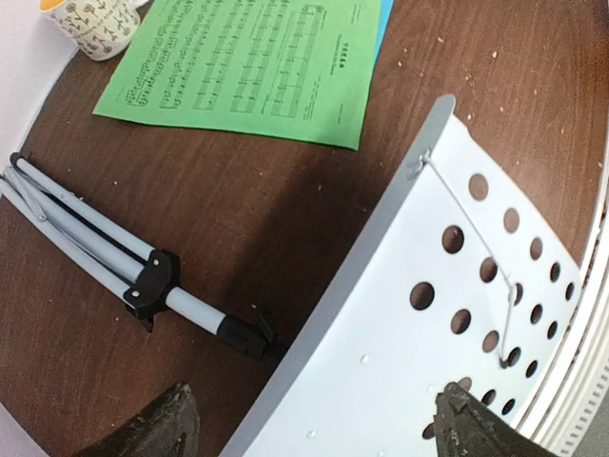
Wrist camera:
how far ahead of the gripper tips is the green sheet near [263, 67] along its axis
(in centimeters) 28.2 centimeters
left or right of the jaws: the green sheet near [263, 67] left
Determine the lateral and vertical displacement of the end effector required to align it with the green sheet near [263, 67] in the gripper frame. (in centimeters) left: 5.6 centimeters; up: 12.5 centimeters
